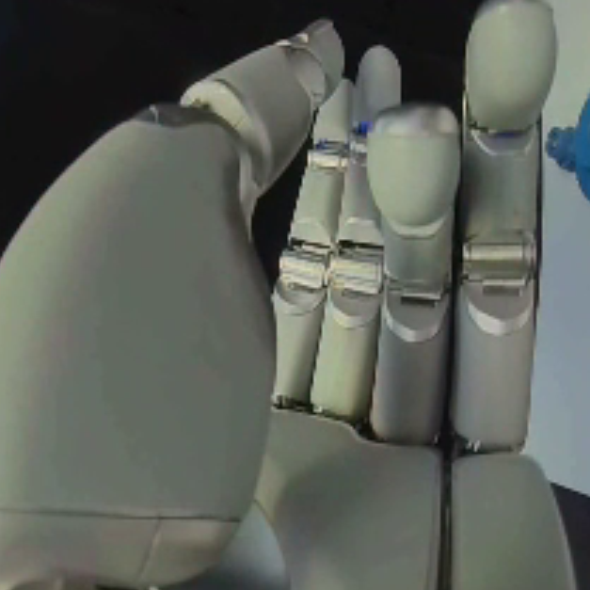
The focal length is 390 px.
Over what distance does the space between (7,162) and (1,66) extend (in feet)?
0.74

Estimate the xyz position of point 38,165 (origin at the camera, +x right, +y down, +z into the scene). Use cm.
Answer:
(-51.2, -19.0, 63.8)

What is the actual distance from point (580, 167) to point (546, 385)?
10.8 cm

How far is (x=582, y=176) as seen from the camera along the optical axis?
181 mm

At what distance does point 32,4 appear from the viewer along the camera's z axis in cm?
67.9

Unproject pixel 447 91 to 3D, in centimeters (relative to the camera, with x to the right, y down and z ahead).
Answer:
(29.9, -29.3, 66.2)

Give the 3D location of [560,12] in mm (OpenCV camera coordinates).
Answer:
(209, -154, 222)

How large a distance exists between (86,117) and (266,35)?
1.269 feet

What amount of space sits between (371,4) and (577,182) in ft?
2.09

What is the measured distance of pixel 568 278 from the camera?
0.21 metres

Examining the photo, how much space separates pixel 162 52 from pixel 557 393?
2.484 ft

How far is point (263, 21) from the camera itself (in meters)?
0.68

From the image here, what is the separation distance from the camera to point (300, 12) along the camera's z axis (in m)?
0.68

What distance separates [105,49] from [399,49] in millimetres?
608

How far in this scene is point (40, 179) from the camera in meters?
0.63

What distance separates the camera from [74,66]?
0.66 m

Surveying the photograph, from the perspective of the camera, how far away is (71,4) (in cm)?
67.9

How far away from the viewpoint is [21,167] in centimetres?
63.7
